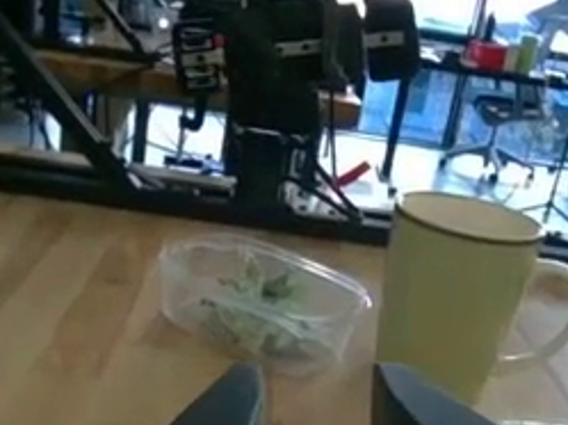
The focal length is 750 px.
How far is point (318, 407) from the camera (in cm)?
45.5
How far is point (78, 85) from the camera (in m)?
1.752
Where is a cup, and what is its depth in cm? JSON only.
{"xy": [466, 261], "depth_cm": 44.0}
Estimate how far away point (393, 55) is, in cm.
57.2
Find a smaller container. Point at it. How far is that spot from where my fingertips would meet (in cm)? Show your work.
Where the fingertips would meet: at (334, 405), depth ≈ 10.9 cm
Smaller container: at (254, 295), depth ≈ 52.3 cm
Ahead = object depth − fingertip depth = 52.3 − 10.9 = 41.4 cm
Right of the fingertips ≈ -1.6 cm
Down from the fingertips ≈ -0.6 cm
Straight-line distance = √(ahead² + right² + down²) = √(41.4² + (-1.6)² + (-0.6)²) = 41.4 cm
